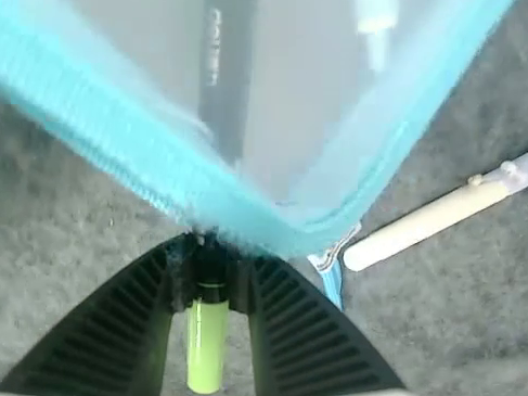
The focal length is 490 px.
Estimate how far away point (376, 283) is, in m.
0.231
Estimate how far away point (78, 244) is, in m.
0.222
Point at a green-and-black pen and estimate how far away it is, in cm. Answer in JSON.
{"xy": [206, 342], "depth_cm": 13.3}
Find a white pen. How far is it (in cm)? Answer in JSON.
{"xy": [475, 206], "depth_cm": 20.5}
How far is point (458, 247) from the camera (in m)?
0.224
